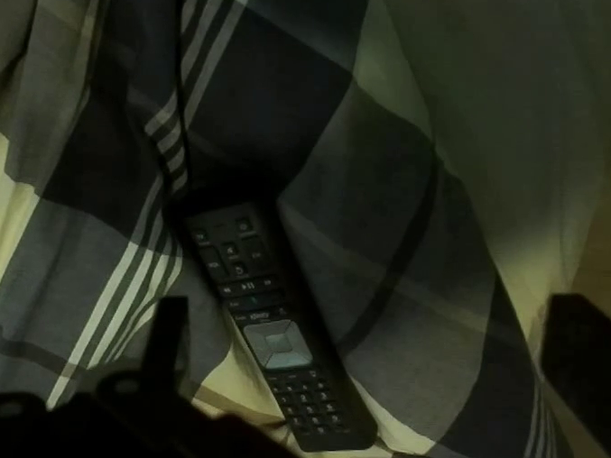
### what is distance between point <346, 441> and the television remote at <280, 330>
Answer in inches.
around 3.4 in

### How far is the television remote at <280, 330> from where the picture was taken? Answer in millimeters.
around 367 mm

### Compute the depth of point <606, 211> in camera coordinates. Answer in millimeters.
around 1157 mm

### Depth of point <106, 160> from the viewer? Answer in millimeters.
around 303 mm

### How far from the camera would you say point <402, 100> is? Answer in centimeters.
around 33.9 cm

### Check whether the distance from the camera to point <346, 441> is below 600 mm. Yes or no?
yes

